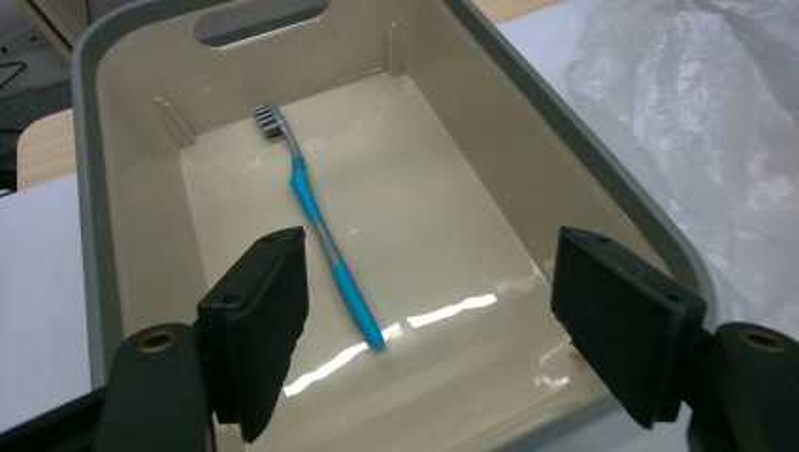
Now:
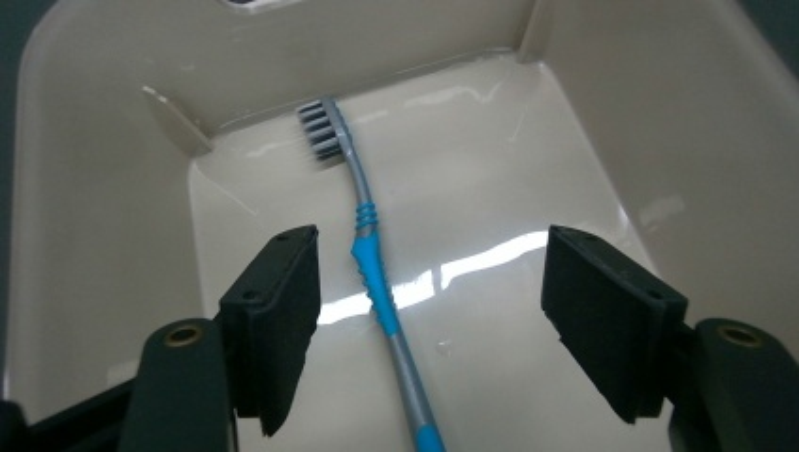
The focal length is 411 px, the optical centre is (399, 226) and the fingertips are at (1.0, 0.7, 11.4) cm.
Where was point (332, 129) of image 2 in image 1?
[274, 118]
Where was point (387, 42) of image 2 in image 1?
[305, 67]
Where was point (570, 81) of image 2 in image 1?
[420, 83]
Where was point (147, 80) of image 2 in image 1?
[157, 92]
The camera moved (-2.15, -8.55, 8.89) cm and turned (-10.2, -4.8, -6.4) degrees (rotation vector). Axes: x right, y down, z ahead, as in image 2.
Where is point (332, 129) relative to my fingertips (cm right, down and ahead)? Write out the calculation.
Same point in image 1: (274, 118)
Lens distortion: small
Without the rotation = (274, 118) rotated by (10.2, 4.8, 6.4) degrees = (321, 26)
Disparity in y = 26 - 129 = -103 px
Pixels from centre = 26 - 226 = -200 px
Depth = (focal length × move down - pixels from centre × move ahead) / disparity = (411 × (-8.55) - (-200) × 8.89) / (-103) = (-3514.05 - (-1778)) / (-103) = -1736.05 / (-103) = 16.9 cm
Right of the camera = (x - centre x) × depth / focal length = (332 - 399) × 16.9 / 411 = -2.8 cm
Down from the camera = (y - centre y) × depth / focal length = (129 - 226) × 16.9 / 411 = -4.0 cm
From the fingertips = (right, down, depth) - fingertips = (-2.8, -4.0, 16.9) - (1.0, 0.7, 11.4) = (-3.8, -4.7, 5.5) cm
Would closing now pinch that exact spot? no
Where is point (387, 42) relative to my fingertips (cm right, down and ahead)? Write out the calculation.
Same point in image 1: (305, 67)
Lens distortion: small
Without the rotation = (305, 67) rotated by (10.2, 4.8, 6.4) degrees = (358, -30)
Disparity in y = -30 - 42 = -72 px
Pixels from centre = -30 - 226 = -256 px
Depth = (focal length × move down - pixels from centre × move ahead) / disparity = (411 × (-8.55) - (-256) × 8.89) / (-72) = (-3514.05 - (-2275.84)) / (-72) = -1238.21 / (-72) = 17.2 cm
Right of the camera = (x - centre x) × depth / focal length = (387 - 399) × 17.2 / 411 = -0.5 cm
Down from the camera = (y - centre y) × depth / focal length = (42 - 226) × 17.2 / 411 = -7.7 cm
From the fingertips = (right, down, depth) - fingertips = (-0.5, -7.7, 17.2) - (1.0, 0.7, 11.4) = (-1.5, -8.4, 5.8) cm
Would closing now pinch that exact spot? no
